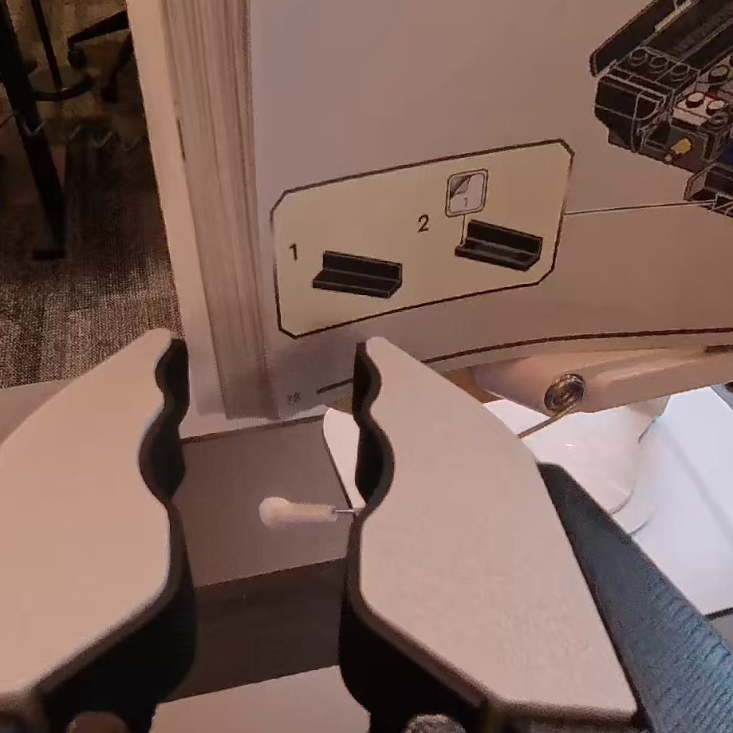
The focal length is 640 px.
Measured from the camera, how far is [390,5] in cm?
11.7

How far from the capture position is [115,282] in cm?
151.6

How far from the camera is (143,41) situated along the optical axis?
110 millimetres

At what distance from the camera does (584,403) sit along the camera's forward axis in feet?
0.586

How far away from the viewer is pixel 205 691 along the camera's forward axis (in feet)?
0.845

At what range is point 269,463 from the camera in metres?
0.342

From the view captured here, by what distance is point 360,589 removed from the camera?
7.3cm

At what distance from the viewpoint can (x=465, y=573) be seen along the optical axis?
7.7 cm
